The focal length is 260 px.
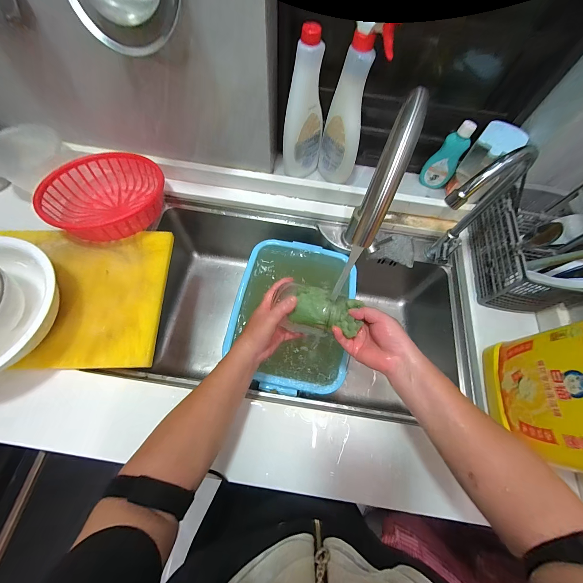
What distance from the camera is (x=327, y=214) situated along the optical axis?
2.018 feet

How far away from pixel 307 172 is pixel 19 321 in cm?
62.4

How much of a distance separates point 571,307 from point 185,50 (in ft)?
2.660

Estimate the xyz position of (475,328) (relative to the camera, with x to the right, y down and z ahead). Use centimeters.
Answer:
(37.3, 7.5, 52.6)

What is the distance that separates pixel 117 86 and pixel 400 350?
66.4 cm

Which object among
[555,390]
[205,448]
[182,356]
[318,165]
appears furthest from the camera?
[182,356]

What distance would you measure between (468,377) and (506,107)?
544 millimetres

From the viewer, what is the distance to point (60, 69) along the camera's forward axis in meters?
0.458

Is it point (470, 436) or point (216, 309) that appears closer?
point (470, 436)

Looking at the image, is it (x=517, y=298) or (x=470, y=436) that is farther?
(x=517, y=298)

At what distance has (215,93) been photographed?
0.465 meters

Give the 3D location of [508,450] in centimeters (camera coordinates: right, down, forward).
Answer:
(22.4, 16.4, 26.7)

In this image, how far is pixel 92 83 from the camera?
18.79 inches

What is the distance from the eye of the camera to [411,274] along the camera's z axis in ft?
2.444

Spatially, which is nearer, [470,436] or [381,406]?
[470,436]

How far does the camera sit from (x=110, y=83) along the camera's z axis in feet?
1.549

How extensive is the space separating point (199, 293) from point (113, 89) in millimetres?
479

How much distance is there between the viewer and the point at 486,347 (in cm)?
49.6

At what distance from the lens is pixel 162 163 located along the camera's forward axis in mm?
590

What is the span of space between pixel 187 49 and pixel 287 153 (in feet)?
0.756

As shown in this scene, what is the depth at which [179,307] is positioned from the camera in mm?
739

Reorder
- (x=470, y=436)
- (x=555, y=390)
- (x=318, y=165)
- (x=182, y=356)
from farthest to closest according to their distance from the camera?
(x=182, y=356) > (x=318, y=165) > (x=555, y=390) > (x=470, y=436)

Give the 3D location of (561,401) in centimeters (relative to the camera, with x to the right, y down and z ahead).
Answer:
(35.1, 14.3, 33.6)
